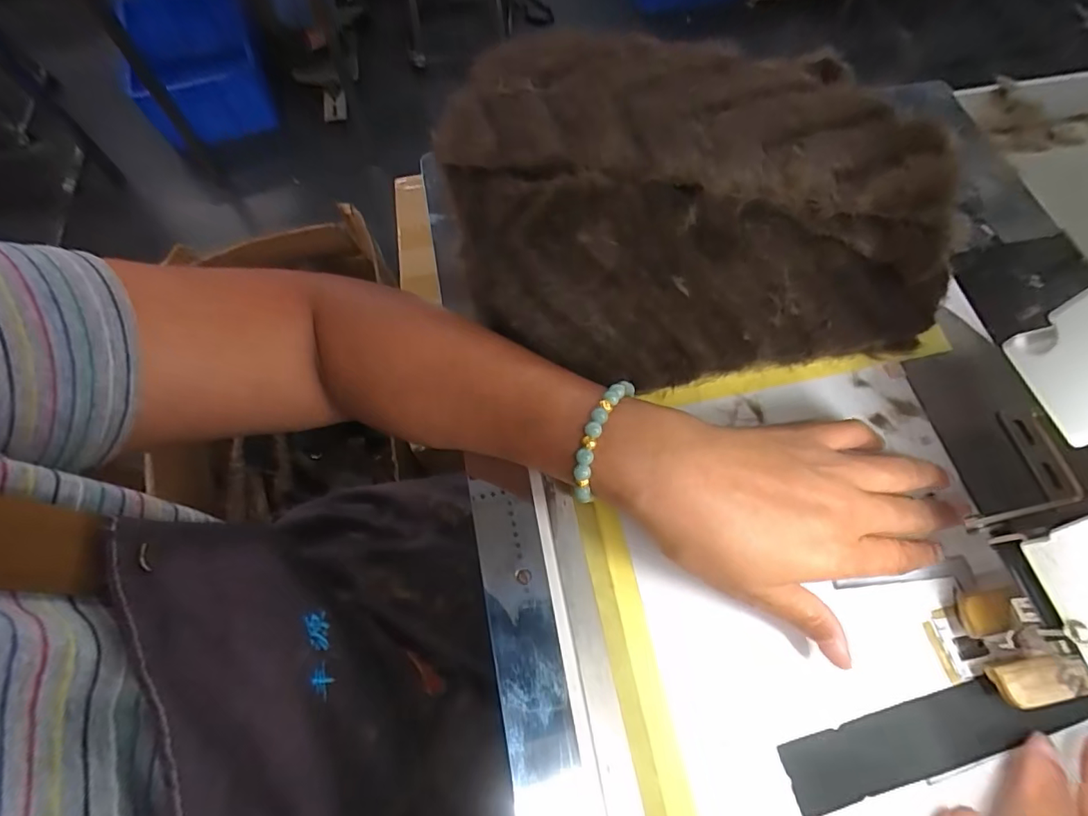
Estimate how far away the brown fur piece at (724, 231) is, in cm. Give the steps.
Endpoints: (448, 196), (955, 196)
Actual span ≈ 30.4 cm
Span in pixels = 955 - 448 = 507 px
Focal length ≈ 500 px
Distance from the camera = focal length * actual span / span in pixels = 500 * 30.4 / 507 = 30.0 cm
